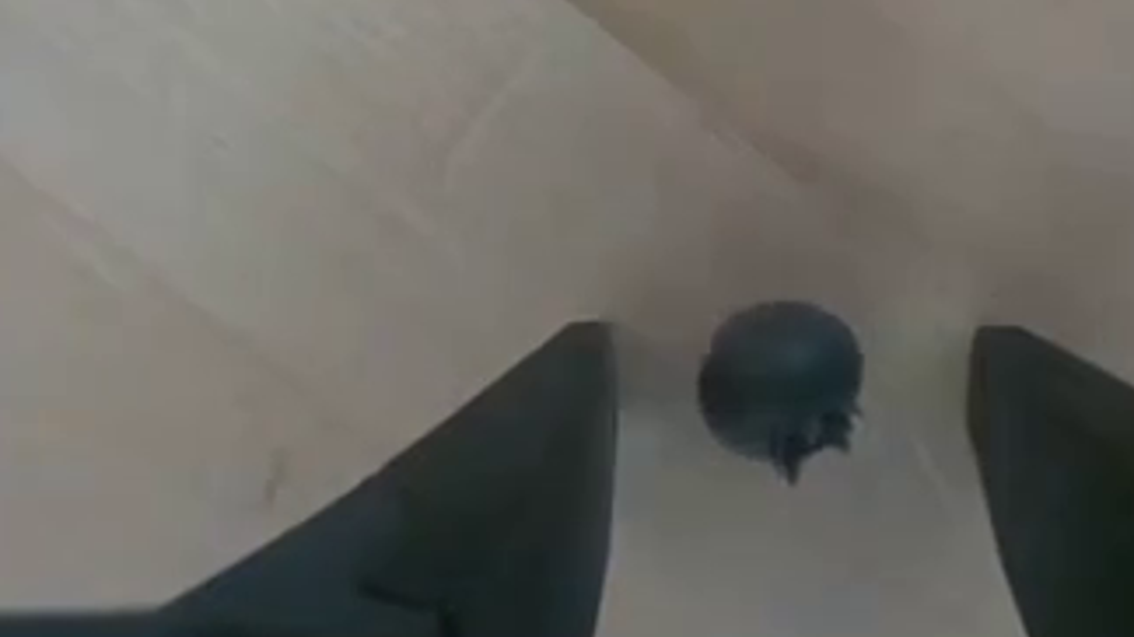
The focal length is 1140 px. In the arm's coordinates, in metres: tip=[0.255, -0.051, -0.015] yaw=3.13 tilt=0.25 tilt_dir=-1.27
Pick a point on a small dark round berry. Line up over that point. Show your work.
Small dark round berry: pixel (782, 383)
Where the gripper would land: (822, 396)
Gap right in the picture: about -0.003 m
Gap up in the picture: about 0.004 m
Picture right, in the arm's axes = (cos(yaw), sin(yaw)) = (cos(3.13), sin(3.13)) = (-1.000, 0.012)
Picture up, in the arm's axes = (-sin(yaw), cos(yaw)) = (-0.012, -1.000)
Move = gap right * picture right + gap up * picture up = -0.003 * (-1.000, 0.012) + 0.004 * (-0.012, -1.000) = (0.003, -0.004) m
Goal = tip + move = (0.255, -0.051) + (0.003, -0.004) = (0.258, -0.055) m
Length of the move = sqrt(0.003^2 + (-0.004)^2) = 0.005 m
Lined up before moving (within 0.02 m)? 0.005 < 0.02, so yes
